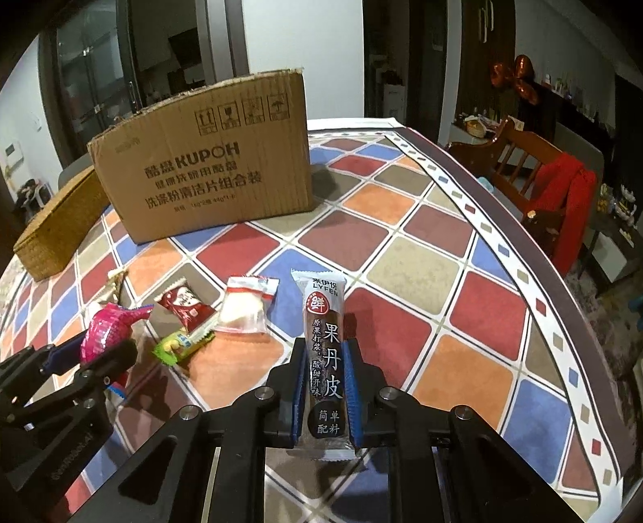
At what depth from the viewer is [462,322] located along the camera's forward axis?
166 mm

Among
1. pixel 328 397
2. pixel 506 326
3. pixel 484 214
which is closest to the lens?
pixel 328 397

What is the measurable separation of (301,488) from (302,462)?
0.017 meters

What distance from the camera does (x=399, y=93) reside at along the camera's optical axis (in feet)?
8.891

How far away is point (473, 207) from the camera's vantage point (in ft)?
0.895

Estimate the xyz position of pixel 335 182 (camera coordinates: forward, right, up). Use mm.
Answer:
(321, 18, 105)

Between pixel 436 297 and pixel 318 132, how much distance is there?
1.484ft

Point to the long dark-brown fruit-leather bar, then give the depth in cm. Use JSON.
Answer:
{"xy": [327, 363], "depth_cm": 10.0}

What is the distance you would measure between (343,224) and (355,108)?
4.179 feet

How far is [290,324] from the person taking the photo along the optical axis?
0.177 metres

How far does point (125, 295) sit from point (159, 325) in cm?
7.5

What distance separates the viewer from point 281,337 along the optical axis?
16.9cm

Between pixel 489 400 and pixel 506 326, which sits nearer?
pixel 489 400

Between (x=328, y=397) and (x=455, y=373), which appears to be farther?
(x=455, y=373)

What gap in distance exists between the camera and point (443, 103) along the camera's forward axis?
78.77 inches

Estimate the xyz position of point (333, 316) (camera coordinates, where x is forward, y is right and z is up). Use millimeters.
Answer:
(120, 6, -27)

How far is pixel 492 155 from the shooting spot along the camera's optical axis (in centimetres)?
57.9

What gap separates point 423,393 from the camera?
0.133 m
